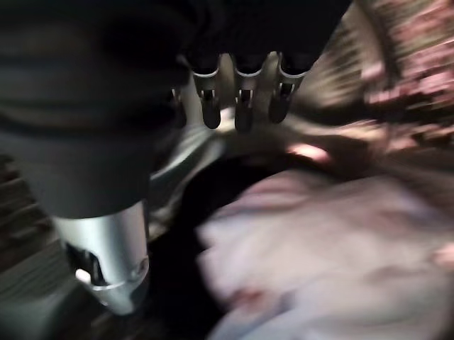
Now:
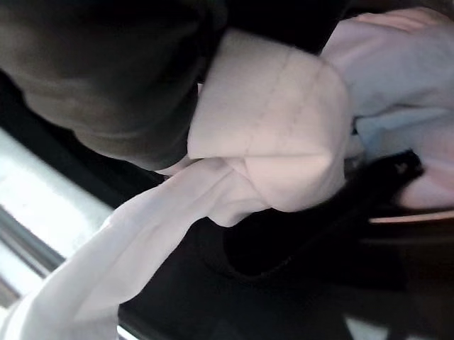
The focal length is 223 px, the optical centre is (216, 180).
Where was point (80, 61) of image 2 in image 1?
on the gripper
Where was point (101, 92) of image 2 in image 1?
on the gripper
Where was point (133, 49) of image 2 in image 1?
on the gripper
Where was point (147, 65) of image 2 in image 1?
on the gripper
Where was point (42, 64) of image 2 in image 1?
on the gripper
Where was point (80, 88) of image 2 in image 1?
on the gripper
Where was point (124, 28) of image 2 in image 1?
on the gripper
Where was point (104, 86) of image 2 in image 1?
on the gripper
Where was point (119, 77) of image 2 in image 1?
on the gripper
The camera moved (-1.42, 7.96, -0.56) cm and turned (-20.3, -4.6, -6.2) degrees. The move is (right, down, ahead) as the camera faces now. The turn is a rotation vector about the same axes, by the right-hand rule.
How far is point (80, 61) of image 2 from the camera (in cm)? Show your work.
Match in image 1: it moves with the camera, so can't triangulate
Depth by eye ≈ 4.7 cm
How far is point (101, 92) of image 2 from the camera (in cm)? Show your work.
Match in image 1: it moves with the camera, so can't triangulate
Depth by eye ≈ 5.5 cm
